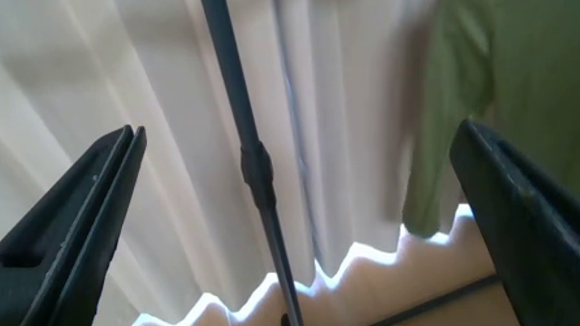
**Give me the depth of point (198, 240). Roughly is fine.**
859 mm

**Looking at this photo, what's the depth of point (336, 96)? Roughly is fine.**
702 mm

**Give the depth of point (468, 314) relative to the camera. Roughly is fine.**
1108 mm

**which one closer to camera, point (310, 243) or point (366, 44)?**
point (366, 44)

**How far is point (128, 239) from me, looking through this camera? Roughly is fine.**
808 mm

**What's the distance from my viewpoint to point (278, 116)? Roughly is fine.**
690 mm

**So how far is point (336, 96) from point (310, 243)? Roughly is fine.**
418 mm

